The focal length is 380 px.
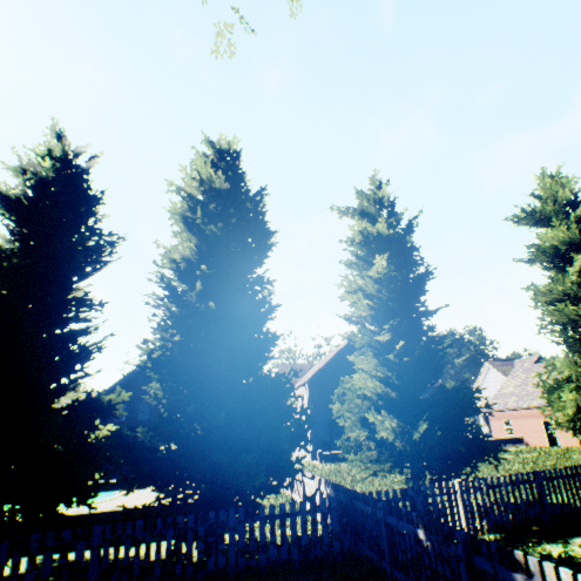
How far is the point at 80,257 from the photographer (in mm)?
11420

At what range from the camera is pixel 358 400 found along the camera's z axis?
12.7 m

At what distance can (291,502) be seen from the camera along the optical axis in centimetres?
810

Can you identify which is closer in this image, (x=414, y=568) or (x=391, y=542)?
(x=414, y=568)

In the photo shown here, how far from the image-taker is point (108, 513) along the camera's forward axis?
11.6m

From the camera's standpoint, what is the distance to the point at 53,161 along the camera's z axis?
11.0m

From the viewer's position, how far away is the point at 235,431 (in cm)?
952

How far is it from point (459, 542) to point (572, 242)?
16.2 metres

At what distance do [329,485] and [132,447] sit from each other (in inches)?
208

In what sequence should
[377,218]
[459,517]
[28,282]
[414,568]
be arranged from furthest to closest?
1. [377,218]
2. [28,282]
3. [459,517]
4. [414,568]

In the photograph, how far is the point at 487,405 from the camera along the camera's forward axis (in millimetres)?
11749

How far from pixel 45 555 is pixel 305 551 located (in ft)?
15.9

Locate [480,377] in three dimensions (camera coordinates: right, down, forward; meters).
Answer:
(32.35, 14.76, 62.15)

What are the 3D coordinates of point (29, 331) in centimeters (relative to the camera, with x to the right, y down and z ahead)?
(-720, 115, 1078)

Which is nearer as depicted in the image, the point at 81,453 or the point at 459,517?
the point at 459,517

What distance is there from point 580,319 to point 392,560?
540 inches

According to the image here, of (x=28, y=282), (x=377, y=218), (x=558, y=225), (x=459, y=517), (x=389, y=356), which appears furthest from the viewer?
(x=558, y=225)

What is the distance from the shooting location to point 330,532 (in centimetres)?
1041

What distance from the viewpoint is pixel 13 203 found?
35.6 ft

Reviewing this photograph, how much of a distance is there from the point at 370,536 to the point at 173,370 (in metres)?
5.77

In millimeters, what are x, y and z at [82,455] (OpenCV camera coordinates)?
(-5048, 4051, 9423)

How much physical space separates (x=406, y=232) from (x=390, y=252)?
149 centimetres
